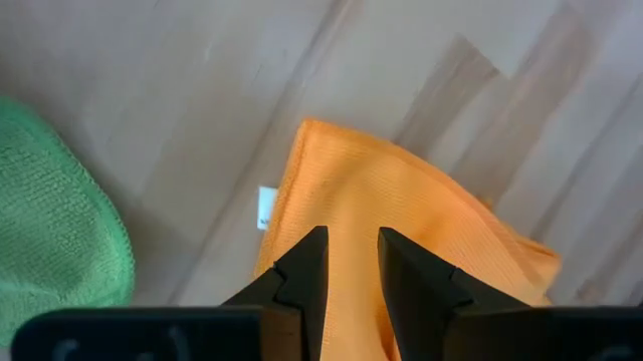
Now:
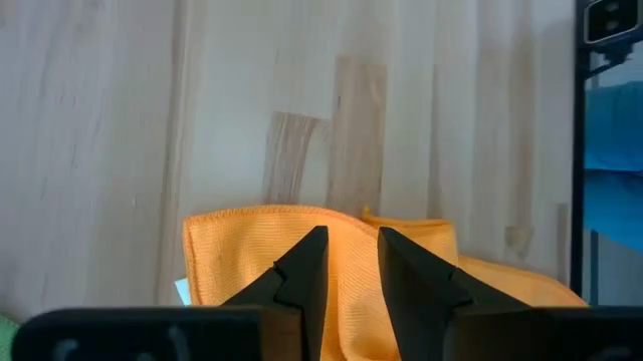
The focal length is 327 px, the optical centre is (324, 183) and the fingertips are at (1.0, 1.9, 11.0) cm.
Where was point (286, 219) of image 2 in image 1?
[408, 173]
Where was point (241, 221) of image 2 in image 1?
[364, 152]
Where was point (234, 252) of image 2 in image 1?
[339, 184]
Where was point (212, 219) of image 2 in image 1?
[336, 134]
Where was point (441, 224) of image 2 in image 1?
[551, 254]
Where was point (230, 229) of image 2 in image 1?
[349, 156]
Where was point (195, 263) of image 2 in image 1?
[295, 177]
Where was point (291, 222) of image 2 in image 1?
[412, 179]
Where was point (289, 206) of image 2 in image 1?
[418, 158]
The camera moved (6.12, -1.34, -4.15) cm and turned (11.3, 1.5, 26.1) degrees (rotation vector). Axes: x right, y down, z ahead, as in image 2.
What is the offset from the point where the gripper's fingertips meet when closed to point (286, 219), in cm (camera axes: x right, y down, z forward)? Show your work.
Match in image 1: (408, 173)
Lens distortion: small
Corrected for the turn = (408, 173) rotated by (-11.3, -1.5, -26.1) degrees = (401, 201)
Disparity in x = 401 - 286 = 115 px
Pixels from centre = 401 - 324 = 77 px
Depth = (focal length * move right - pixels from centre * move ahead) / disparity = (327 * 6.12 - 77 * (-4.15)) / 115 = (2001.24 - (-319.55)) / 115 = 2320.79 / 115 = 20.2 cm
Right of the camera = (x - centre x) * depth / focal length = (286 - 324) * 20.2 / 327 = -2.3 cm
Down from the camera = (y - centre y) * depth / focal length = (219 - 183) * 20.2 / 327 = 2.2 cm
From the fingertips = (right, down, depth) - fingertips = (-2.3, 2.2, 20.2) - (1.0, 1.9, 11.0) = (-3.3, 0.3, 9.2) cm
Between the fingers? no
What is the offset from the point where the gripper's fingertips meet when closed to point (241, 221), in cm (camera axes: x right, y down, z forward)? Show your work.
Match in image 1: (364, 152)
Lens distortion: small
Corrected for the turn = (364, 152) rotated by (-11.3, -1.5, -26.1) degrees = (352, 202)
Disparity in x = 352 - 241 = 111 px
Pixels from centre = 352 - 324 = 28 px
Depth = (focal length * move right - pixels from centre * move ahead) / disparity = (327 * 6.12 - 28 * (-4.15)) / 111 = (2001.24 - (-116.2)) / 111 = 2117.44 / 111 = 19.1 cm
Right of the camera = (x - centre x) * depth / focal length = (241 - 324) * 19.1 / 327 = -4.8 cm
Down from the camera = (y - centre y) * depth / focal length = (221 - 183) * 19.1 / 327 = 2.2 cm
From the fingertips = (right, down, depth) - fingertips = (-4.8, 2.2, 19.1) - (1.0, 1.9, 11.0) = (-5.8, 0.3, 8.1) cm
Between the fingers? no
